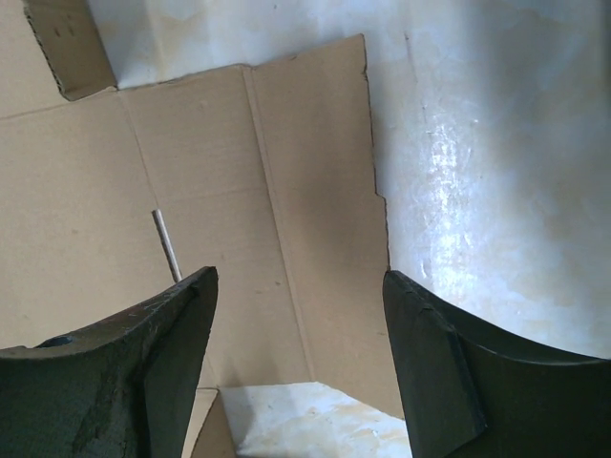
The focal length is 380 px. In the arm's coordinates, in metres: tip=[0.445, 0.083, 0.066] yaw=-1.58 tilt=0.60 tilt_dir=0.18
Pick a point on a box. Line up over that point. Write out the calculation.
Box: pixel (251, 156)
Going straight down, the gripper lands at: (309, 244)
Offset right in the picture ≈ -0.028 m
Offset up in the picture ≈ 0.045 m
Picture right, in the arm's axes = (cos(yaw), sin(yaw)) = (cos(-1.58), sin(-1.58)) = (-0.009, -1.000)
Picture up, in the arm's axes = (-sin(yaw), cos(yaw)) = (1.000, -0.009)
Move = offset right × picture right + offset up × picture up = -0.028 × (-0.009, -1.000) + 0.045 × (1.000, -0.009) = (0.045, 0.028) m
Target = tip + move = (0.445, 0.083) + (0.045, 0.028) = (0.490, 0.111) m
Length of the move = √(0.045² + 0.028²) = 0.053 m
Lined up before moving (within 0.02 m)? 0.053 ≥ 0.02, so no
